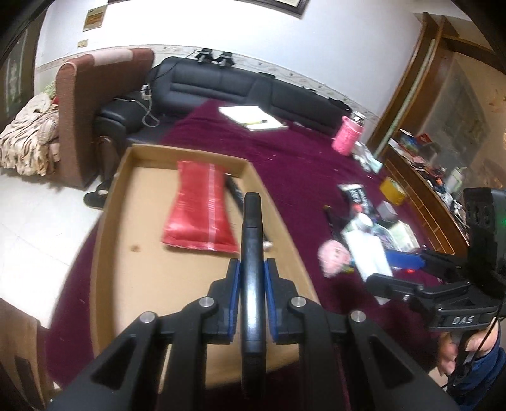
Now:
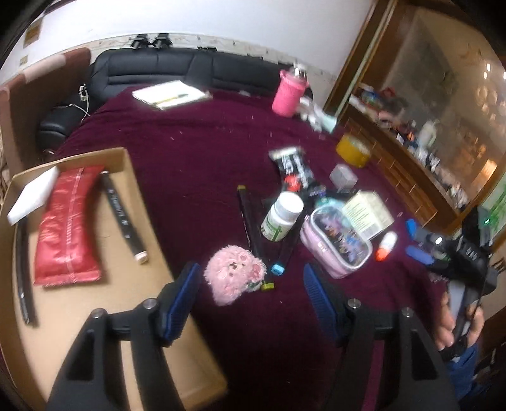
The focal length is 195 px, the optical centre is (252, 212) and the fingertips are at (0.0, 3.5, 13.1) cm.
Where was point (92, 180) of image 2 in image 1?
[222, 177]
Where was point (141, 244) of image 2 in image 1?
[266, 236]
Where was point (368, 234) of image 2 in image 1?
[404, 249]
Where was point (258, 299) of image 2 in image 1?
[344, 277]
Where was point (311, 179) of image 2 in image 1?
[372, 208]
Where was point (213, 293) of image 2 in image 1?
[324, 267]
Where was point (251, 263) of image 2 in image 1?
[344, 252]
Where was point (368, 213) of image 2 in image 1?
[405, 236]
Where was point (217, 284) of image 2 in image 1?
[327, 260]
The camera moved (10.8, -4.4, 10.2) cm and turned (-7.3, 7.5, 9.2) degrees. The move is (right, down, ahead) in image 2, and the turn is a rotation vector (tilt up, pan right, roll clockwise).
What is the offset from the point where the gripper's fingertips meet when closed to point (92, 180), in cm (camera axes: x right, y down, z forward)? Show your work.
In image 1: (222, 177)
Lens distortion: too large to triangulate
Estimated depth ≈ 17.6 cm
Right of the camera ≈ -19.7 cm
Down from the camera ≈ -4.0 cm
Offset = (right, down, depth) − fingertips = (-19.7, -4.0, 17.6) − (0.0, 3.5, 13.1) = (-19.7, -7.5, 4.5) cm
Would closing now pinch that exact spot? no
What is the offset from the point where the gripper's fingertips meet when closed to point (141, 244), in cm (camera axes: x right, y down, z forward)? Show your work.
In image 1: (266, 236)
Lens distortion: too large to triangulate
Estimated depth ≈ 16.9 cm
Right of the camera ≈ -11.0 cm
Down from the camera ≈ 3.2 cm
Offset = (right, down, depth) − fingertips = (-11.0, 3.2, 16.9) − (0.0, 3.5, 13.1) = (-11.0, -0.3, 3.8) cm
Would closing now pinch that exact spot? no
